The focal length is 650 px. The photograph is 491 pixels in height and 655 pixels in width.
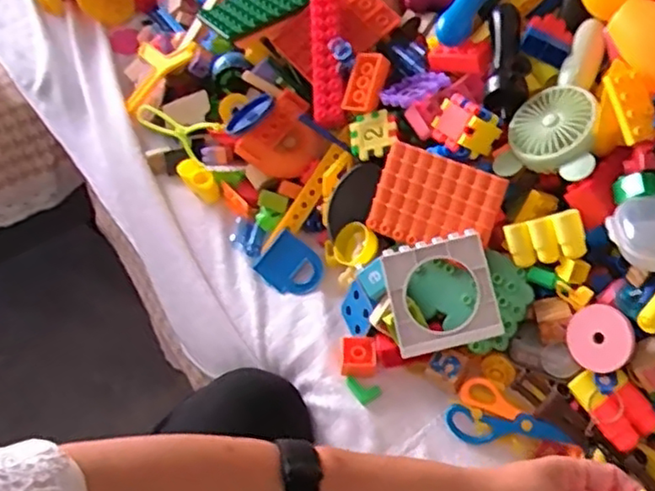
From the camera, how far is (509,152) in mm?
601

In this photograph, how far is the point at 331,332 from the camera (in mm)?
666

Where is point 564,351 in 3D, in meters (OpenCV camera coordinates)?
(0.209, 0.094, 0.553)

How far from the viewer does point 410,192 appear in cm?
63.3

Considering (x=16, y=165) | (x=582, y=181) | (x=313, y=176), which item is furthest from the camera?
(x=16, y=165)

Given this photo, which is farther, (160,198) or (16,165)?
(16,165)

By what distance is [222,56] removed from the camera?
0.816 m

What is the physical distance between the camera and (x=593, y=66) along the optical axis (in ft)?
1.958

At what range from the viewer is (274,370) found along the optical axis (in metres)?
0.661

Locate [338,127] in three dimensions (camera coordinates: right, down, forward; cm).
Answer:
(1.4, -12.9, 70.7)

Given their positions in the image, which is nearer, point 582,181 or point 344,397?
point 582,181

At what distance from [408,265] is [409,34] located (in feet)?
0.972

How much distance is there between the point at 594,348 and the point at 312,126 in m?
0.369

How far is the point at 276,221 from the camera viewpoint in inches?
28.96

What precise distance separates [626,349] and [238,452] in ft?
1.063

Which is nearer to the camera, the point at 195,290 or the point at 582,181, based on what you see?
the point at 582,181

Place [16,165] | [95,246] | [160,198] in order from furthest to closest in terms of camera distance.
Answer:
[95,246] → [16,165] → [160,198]

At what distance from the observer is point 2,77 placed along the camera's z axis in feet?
3.153

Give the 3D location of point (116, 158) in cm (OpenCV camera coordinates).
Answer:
(-25.6, -11.1, 85.8)

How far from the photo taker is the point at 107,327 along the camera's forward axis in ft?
4.109

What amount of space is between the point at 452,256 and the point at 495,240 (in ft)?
0.169

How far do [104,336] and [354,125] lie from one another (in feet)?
2.527

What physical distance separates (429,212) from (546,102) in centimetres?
15.7
